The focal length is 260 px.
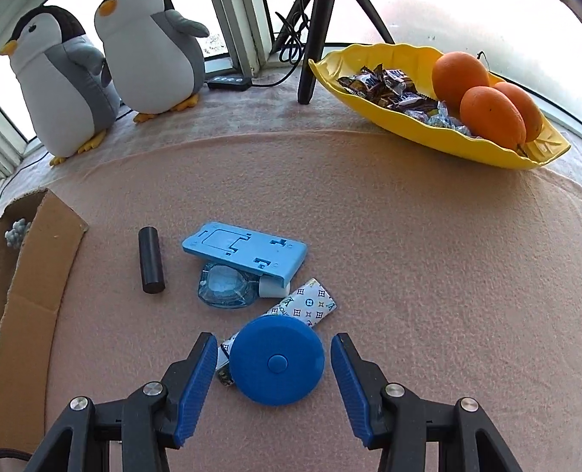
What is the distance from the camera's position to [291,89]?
295mm

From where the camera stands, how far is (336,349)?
0.348 ft

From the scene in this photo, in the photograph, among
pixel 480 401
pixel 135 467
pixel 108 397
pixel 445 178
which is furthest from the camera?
pixel 445 178

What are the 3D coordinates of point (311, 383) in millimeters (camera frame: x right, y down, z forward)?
(12, 75, 120)

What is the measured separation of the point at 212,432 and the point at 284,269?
0.109 m

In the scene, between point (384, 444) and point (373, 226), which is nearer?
point (384, 444)

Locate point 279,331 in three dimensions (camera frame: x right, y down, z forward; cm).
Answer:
(-0.6, 4.7, 12.6)

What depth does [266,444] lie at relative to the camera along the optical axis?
114mm

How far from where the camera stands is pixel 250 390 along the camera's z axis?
117 mm

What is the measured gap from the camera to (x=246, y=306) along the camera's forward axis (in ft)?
0.507

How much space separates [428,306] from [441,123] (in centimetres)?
15.2

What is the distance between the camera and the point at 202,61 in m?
0.283

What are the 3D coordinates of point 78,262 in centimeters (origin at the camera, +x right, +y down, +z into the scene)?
(-20.7, 1.9, 19.6)

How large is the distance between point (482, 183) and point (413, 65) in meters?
0.184

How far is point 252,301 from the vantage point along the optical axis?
0.507ft

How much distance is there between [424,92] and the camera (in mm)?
261

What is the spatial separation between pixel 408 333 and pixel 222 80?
14.54 inches

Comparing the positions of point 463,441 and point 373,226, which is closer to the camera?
point 463,441

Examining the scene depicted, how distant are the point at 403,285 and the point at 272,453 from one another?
0.129m

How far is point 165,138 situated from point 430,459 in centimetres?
38.4

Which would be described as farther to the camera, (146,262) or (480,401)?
(146,262)

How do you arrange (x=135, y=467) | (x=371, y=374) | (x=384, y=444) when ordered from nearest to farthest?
(x=135, y=467) < (x=384, y=444) < (x=371, y=374)

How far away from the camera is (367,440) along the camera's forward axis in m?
0.057
